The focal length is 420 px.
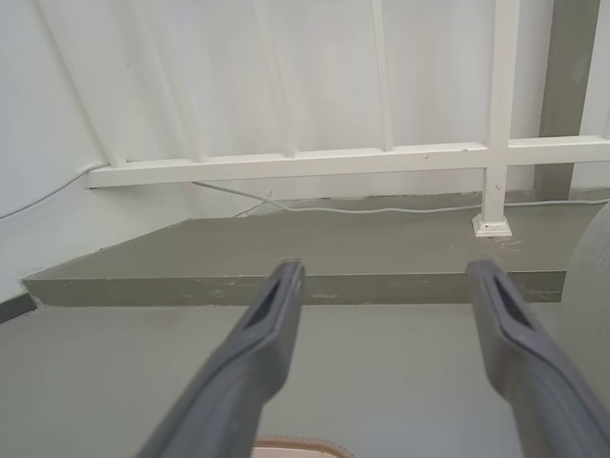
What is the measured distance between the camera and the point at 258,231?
3.253ft

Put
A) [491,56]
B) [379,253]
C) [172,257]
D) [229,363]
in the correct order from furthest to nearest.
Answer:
[172,257] → [379,253] → [491,56] → [229,363]

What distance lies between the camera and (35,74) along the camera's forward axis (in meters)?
0.855

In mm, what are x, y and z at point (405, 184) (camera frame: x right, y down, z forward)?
(254, -114, 1027)

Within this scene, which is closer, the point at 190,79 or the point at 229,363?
the point at 229,363

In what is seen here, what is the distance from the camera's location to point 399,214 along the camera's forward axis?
0.941 meters

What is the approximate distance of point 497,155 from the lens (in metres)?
0.724

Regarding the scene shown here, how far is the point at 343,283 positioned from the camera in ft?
2.577

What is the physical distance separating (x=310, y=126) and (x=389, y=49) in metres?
0.260

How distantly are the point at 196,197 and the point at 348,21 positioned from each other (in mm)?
554

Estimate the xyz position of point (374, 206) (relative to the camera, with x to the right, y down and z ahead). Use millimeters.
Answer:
(169, -54, 995)

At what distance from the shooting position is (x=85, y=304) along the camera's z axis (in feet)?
3.222

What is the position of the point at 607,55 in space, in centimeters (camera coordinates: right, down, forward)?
(60.8, -35.4, 75.4)

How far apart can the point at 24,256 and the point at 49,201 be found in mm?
135

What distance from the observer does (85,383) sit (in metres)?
0.779

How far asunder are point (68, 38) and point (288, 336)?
3.080 feet

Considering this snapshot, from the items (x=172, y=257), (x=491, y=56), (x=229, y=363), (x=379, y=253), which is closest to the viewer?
(x=229, y=363)

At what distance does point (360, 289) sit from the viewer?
30.83 inches

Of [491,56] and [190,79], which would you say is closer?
[491,56]

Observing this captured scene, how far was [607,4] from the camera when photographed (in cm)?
71.6

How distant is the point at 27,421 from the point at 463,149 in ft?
2.863

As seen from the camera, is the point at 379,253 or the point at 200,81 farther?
the point at 200,81

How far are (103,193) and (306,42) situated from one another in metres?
0.562
